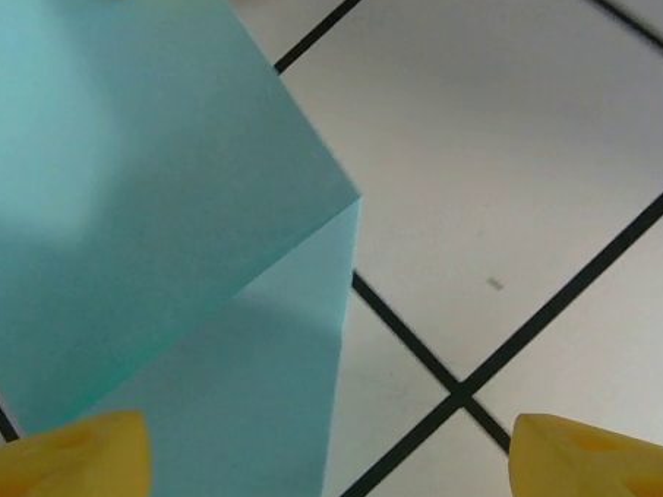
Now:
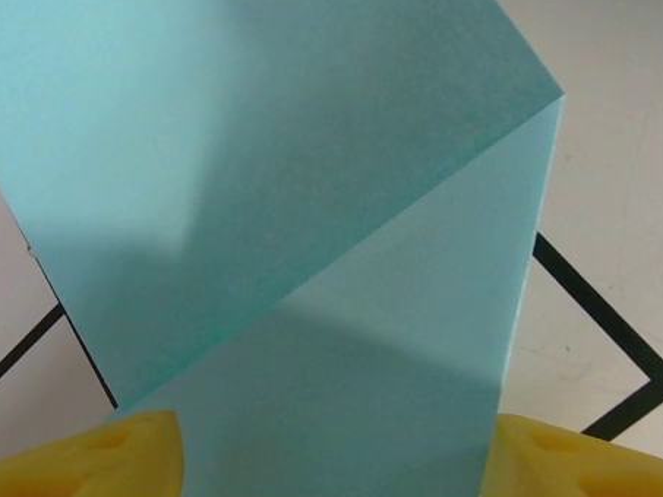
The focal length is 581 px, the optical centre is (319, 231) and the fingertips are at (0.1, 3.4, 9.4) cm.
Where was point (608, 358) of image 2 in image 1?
[420, 379]
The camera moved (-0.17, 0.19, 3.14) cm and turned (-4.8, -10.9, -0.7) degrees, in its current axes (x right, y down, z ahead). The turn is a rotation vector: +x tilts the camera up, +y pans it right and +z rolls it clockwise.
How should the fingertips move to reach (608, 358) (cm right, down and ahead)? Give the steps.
Match in image 1: (420, 379)
Lens distortion: small
Corrected for the turn = (420, 379) rotated by (4.8, 10.9, 0.7) degrees = (535, 336)
Disparity in x = 535 - 608 = -73 px
Pixels from centre = 535 - 319 = 216 px
Depth = (focal length × move right - pixels from centre × move ahead) / disparity = (581 × (-0.17) - 216 × 3.14) / (-73) = (-98.77 - 678.24) / (-73) = -777.01 / (-73) = 10.6 cm
Right of the camera = (x - centre x) × depth / focal length = (608 - 319) × 10.6 / 581 = 5.3 cm
Down from the camera = (y - centre y) × depth / focal length = (358 - 231) × 10.6 / 581 = 2.3 cm
From the fingertips = (right, down, depth) - fingertips = (5.3, 2.3, 10.6) - (0.1, 3.4, 9.4) = (5.2, -1.1, 1.2) cm
Is that point where the fingertips would close? no
